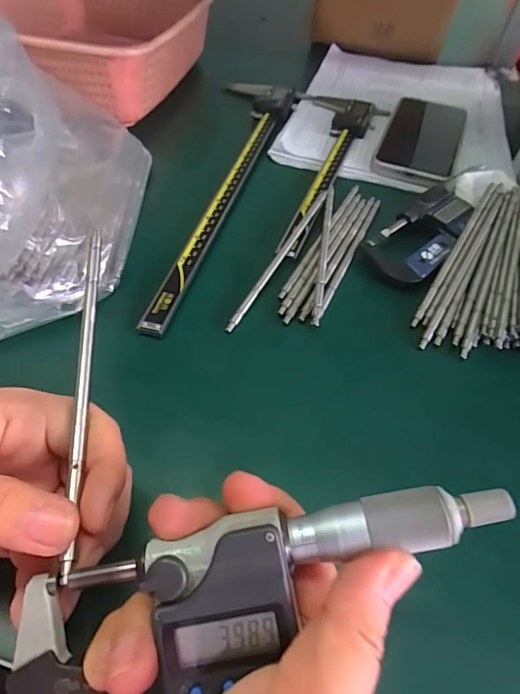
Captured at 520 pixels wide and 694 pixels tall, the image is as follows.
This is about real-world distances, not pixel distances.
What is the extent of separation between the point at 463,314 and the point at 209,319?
16.5 centimetres

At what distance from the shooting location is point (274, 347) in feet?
0.943

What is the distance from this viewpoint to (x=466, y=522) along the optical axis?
5.52 inches

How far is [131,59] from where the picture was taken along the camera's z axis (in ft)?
1.182

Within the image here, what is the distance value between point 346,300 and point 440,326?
6.2 cm

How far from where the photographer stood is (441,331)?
0.292 meters

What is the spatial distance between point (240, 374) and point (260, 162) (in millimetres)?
234

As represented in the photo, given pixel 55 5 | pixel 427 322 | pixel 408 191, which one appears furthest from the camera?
pixel 55 5

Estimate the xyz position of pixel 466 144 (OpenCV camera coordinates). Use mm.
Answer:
(205, -201, 455)

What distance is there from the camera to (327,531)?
0.464 ft

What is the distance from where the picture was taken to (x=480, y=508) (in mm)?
140

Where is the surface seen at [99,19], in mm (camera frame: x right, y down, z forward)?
(-201, -409, 572)

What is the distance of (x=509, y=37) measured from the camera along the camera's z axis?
1.928ft

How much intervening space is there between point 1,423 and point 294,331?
0.174 meters

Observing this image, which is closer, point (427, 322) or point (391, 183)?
point (427, 322)

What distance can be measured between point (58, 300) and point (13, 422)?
0.114 meters

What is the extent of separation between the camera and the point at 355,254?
13.46 inches

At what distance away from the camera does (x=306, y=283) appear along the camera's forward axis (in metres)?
0.316

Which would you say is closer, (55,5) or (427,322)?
(427,322)

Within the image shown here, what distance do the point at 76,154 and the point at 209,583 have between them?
0.800 ft

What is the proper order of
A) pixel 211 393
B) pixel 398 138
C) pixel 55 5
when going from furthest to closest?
pixel 55 5 > pixel 398 138 > pixel 211 393

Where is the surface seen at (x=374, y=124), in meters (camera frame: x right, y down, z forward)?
(0.117, -0.227, 0.468)

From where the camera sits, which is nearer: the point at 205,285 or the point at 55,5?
the point at 205,285
